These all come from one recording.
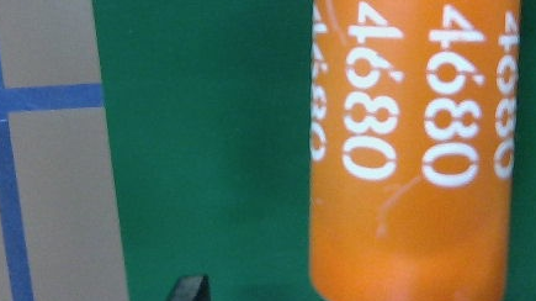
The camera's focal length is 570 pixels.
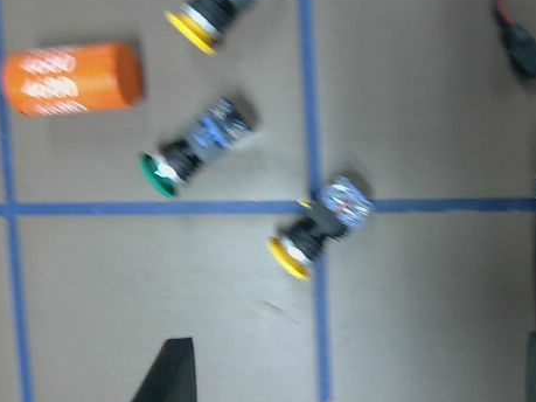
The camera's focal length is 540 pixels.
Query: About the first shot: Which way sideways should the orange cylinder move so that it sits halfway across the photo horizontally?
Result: Left.
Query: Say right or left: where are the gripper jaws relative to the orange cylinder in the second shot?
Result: Right.
